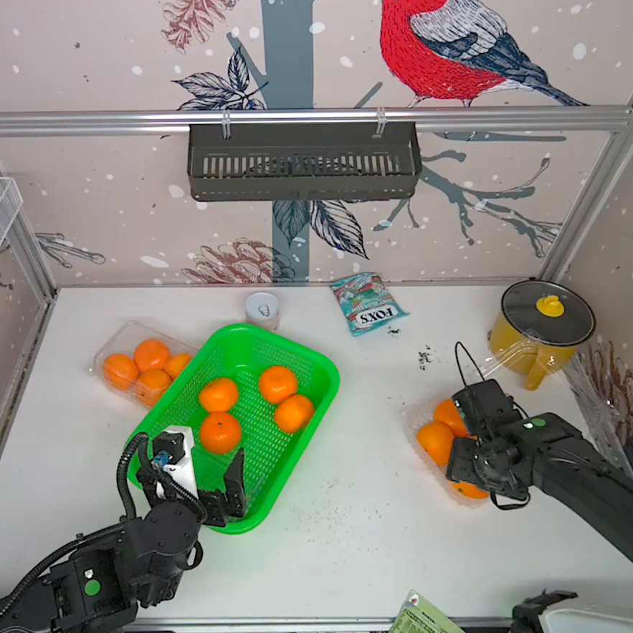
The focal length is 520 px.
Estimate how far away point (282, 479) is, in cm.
83.2
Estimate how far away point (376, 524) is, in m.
0.88
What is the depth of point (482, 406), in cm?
68.2
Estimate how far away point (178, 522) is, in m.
0.54
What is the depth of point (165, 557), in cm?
51.5
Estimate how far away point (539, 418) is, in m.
0.63
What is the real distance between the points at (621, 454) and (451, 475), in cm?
46.6
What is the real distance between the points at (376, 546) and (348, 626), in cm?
12.8
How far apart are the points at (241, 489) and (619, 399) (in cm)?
78.9
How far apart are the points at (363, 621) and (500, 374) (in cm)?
50.1
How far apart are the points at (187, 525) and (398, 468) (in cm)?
51.4
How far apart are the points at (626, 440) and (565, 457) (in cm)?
57.3
